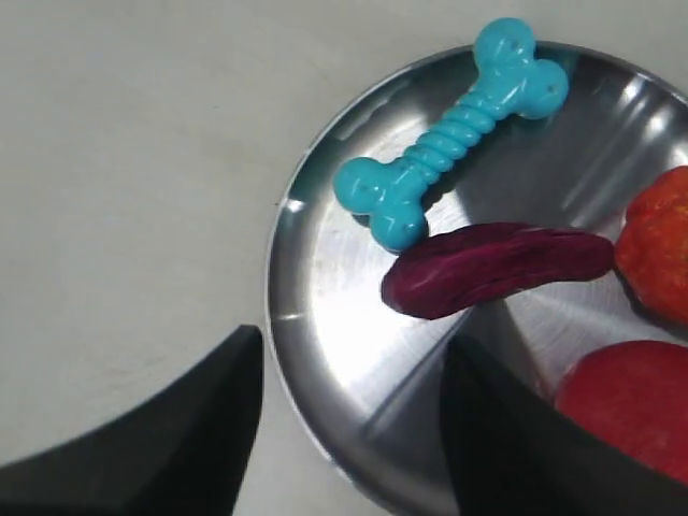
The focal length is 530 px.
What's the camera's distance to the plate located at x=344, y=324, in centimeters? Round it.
Estimated at 31 cm.

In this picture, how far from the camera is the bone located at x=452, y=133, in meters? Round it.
Approximately 0.28 m.

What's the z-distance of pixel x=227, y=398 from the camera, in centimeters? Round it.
The depth is 9 cm.

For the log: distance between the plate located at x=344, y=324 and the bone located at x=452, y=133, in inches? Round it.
About 5 in.

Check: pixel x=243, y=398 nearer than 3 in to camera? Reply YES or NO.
NO

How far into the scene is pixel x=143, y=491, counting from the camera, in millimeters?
It's 55 mm away.

